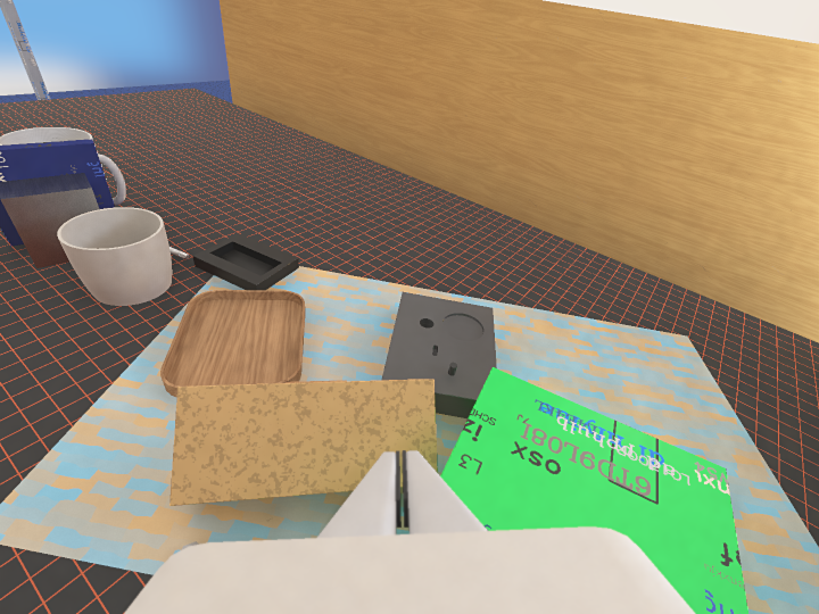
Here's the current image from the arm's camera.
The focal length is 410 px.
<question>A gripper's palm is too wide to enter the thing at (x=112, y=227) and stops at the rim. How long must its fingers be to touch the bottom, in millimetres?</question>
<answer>66</answer>
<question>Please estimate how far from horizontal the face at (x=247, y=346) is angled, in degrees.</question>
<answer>0</answer>
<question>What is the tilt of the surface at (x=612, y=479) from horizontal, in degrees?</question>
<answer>0</answer>
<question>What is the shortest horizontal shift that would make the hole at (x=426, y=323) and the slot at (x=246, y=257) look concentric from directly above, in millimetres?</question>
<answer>244</answer>
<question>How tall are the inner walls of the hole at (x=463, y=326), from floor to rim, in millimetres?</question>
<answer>3</answer>
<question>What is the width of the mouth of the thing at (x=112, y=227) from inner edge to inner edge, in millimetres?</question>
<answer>85</answer>
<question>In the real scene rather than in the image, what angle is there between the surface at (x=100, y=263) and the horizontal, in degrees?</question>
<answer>89</answer>
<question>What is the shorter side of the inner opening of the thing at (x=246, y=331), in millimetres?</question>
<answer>114</answer>
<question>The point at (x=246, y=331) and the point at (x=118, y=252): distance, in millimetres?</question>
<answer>138</answer>
